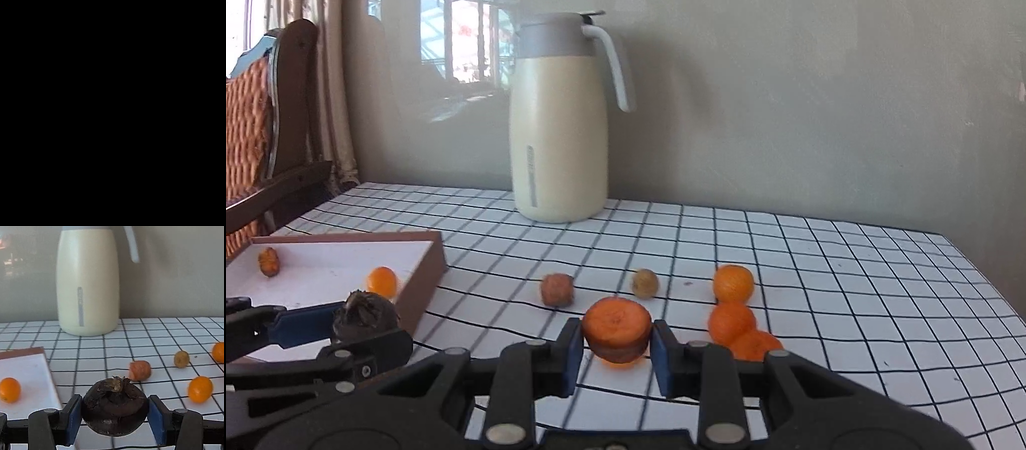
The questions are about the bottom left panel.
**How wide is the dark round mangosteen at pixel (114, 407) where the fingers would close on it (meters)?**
Best guess: 0.037m.

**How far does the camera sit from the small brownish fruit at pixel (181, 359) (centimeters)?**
Close to 36.5cm.

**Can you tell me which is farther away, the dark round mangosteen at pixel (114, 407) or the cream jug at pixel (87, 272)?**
Looks like the cream jug.

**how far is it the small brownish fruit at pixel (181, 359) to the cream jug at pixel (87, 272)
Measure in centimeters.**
Around 23.4cm.

